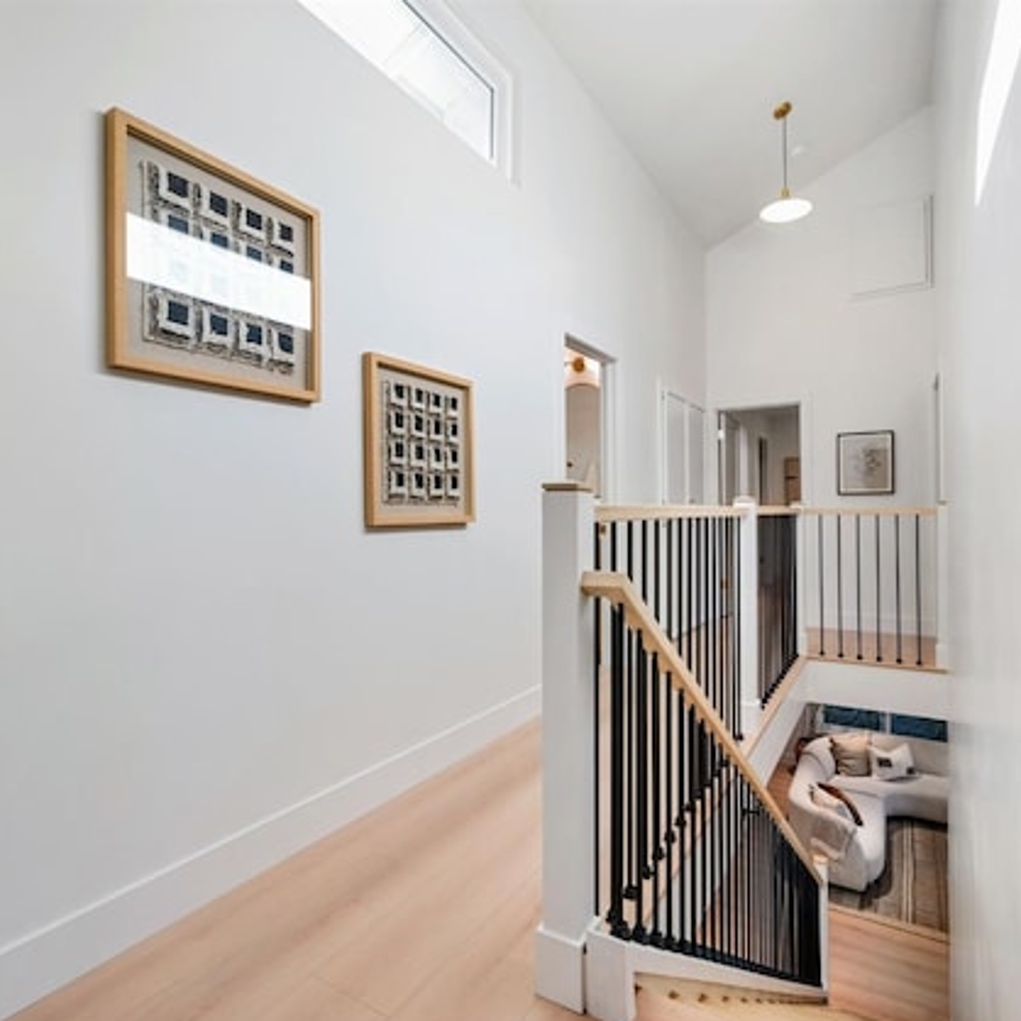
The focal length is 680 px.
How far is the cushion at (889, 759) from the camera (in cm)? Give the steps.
Edges: (869, 761), (914, 761)
True size: about 34.6 cm
Apparent size = 914 - 869 = 45 px
Distance = focal length * true size / apparent size = 680 * 34.6 / 45 = 522.8 cm
